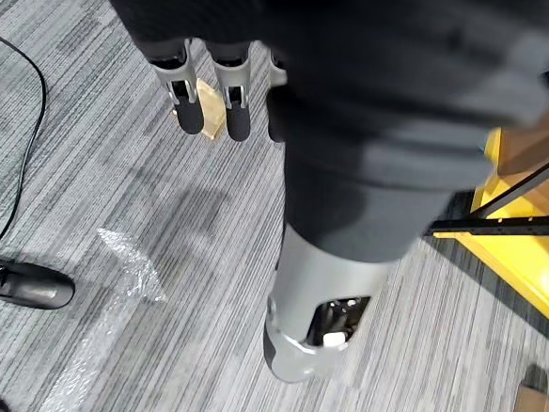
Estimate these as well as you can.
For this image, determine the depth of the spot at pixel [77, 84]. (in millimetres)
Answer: Estimated at 589 mm.
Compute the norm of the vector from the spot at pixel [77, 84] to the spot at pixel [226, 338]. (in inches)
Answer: approx 24 in
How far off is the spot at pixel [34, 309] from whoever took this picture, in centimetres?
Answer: The camera is 51 cm from the spot at pixel [34, 309].
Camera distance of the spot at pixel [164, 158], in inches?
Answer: The camera is 25 in from the spot at pixel [164, 158].
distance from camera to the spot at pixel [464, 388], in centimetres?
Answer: Close to 92 cm.
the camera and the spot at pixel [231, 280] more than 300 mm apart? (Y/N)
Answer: Y.
